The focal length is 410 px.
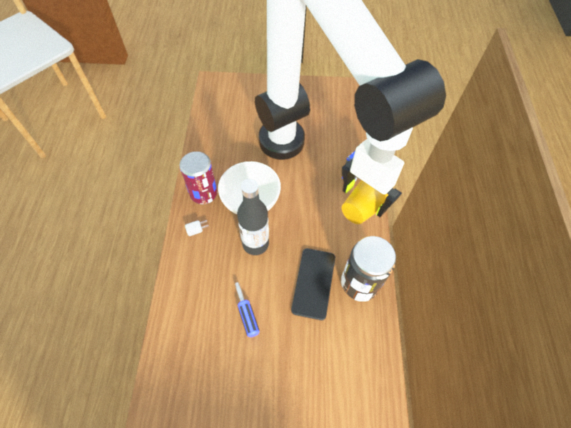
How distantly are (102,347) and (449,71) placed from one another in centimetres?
244.0

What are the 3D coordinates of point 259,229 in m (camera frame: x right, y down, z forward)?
(-0.051, 0.030, 0.796)

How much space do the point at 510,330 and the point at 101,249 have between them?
167.6 centimetres

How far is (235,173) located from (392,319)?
0.474 meters

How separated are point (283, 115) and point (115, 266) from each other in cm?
130.1

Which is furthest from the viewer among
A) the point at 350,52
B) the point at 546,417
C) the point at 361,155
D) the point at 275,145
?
the point at 275,145

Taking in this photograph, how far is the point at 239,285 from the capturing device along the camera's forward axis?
846 millimetres

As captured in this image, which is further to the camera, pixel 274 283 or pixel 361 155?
pixel 274 283

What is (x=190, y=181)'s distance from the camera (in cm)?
87.5

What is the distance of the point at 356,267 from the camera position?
744 millimetres

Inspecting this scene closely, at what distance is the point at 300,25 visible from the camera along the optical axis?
0.730m

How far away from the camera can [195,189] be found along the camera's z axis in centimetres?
89.9

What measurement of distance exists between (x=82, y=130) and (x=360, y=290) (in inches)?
79.52

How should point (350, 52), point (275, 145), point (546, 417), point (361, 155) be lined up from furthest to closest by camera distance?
point (275, 145), point (546, 417), point (361, 155), point (350, 52)

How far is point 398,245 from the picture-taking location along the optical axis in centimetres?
186.0

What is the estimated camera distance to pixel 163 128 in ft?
7.422

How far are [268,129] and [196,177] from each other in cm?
21.2

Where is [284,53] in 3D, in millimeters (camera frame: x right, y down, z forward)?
(-2, -304, 772)

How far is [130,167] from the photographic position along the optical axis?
6.973 feet

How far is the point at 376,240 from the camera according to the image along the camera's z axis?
0.754 metres

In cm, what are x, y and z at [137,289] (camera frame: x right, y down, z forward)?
(-65.5, 33.3, 179.8)

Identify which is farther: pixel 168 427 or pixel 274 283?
pixel 274 283
